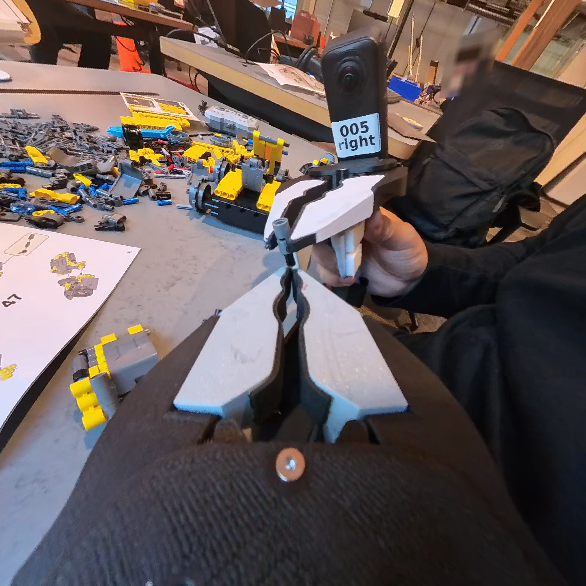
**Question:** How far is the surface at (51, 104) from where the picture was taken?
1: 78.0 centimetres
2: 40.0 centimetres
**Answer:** 2

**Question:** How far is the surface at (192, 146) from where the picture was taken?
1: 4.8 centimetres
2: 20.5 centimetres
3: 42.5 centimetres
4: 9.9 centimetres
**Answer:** 3

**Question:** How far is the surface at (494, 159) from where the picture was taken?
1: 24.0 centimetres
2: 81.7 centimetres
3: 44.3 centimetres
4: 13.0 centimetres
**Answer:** 2

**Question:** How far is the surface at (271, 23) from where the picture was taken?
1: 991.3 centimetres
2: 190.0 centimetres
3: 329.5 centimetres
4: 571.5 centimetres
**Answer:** 3

